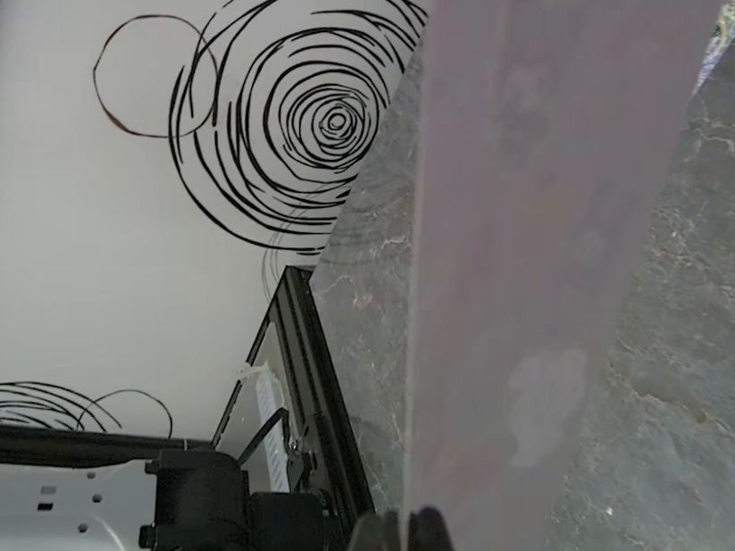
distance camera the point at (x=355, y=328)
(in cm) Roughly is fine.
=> 56 cm.
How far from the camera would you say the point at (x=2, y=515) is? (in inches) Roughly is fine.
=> 16 in.
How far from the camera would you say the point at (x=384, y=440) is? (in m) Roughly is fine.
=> 0.48 m.
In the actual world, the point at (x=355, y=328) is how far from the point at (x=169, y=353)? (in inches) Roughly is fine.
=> 13 in.
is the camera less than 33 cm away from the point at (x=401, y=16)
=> No.
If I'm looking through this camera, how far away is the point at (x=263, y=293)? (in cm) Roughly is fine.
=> 77 cm.
